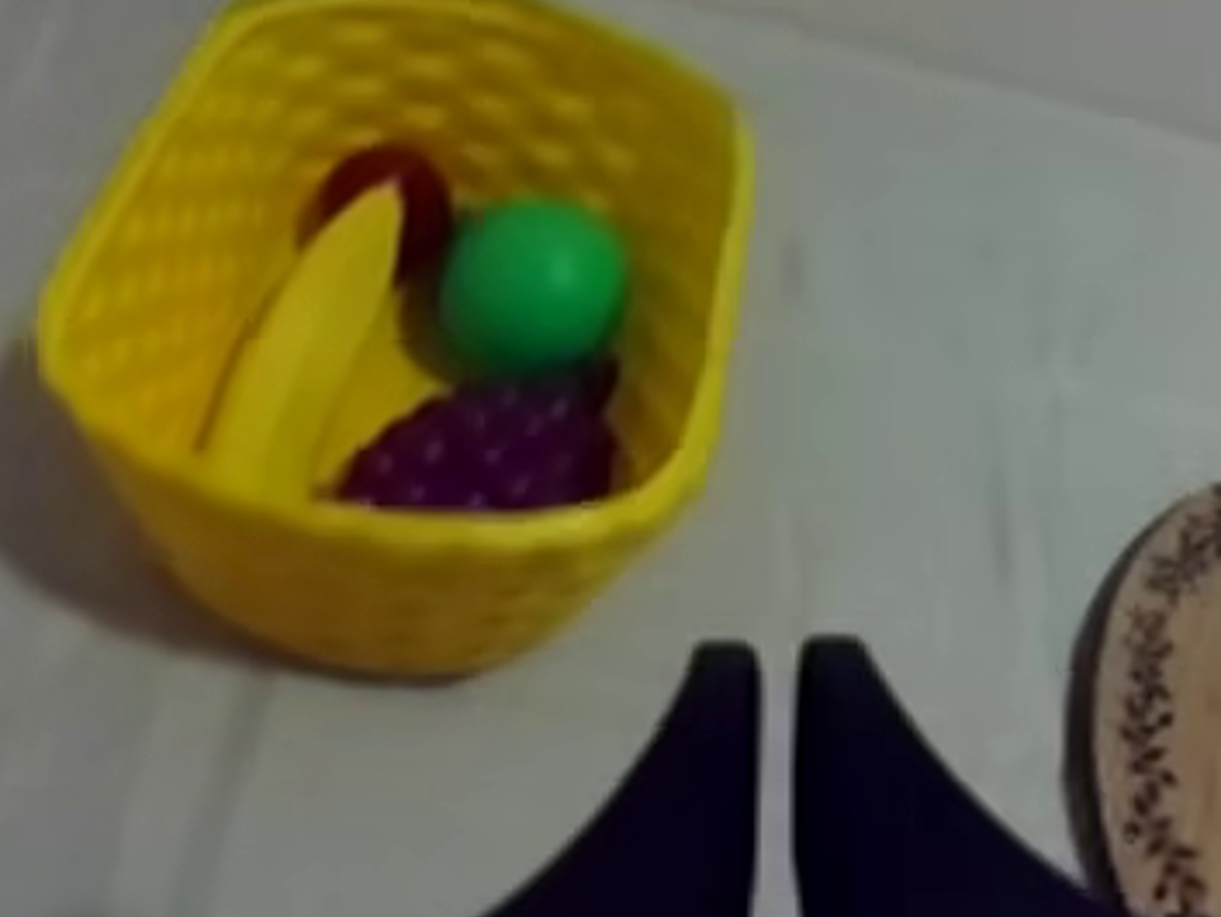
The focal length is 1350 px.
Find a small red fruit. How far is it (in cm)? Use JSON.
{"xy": [423, 216], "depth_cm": 47.5}
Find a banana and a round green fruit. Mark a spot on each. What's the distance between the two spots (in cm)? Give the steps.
Banana: pixel (309, 333), depth ~ 42.3 cm
Round green fruit: pixel (534, 288), depth ~ 43.7 cm
Difference across the image ~ 7.5 cm
Depth difference = 43.7 - 42.3 = 1.4 cm
Distance = sqrt(difference across the image**2 + depth difference**2) = sqrt(7.5**2 + 1.4**2) = 7.6 cm
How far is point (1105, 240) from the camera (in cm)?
62.0
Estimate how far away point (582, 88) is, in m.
0.468
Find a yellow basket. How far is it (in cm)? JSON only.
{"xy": [620, 558], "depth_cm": 34.9}
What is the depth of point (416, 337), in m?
0.470
